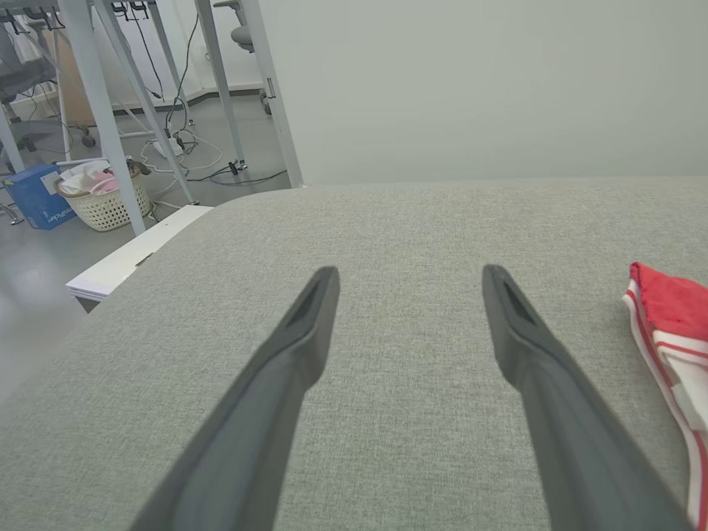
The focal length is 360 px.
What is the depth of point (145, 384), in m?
0.240
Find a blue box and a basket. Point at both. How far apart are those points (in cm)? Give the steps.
Blue box: at (47, 211), depth ≈ 131.4 cm
Basket: at (99, 209), depth ≈ 120.2 cm
Difference in the image plane ≈ 31.3 cm
Depth difference = 131.4 - 120.2 = 11.2 cm
Total distance = √(difference in the image plane² + depth difference²) = √(31.3² + 11.2²) = 33.2 cm
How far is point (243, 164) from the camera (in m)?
1.644
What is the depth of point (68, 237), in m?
1.302
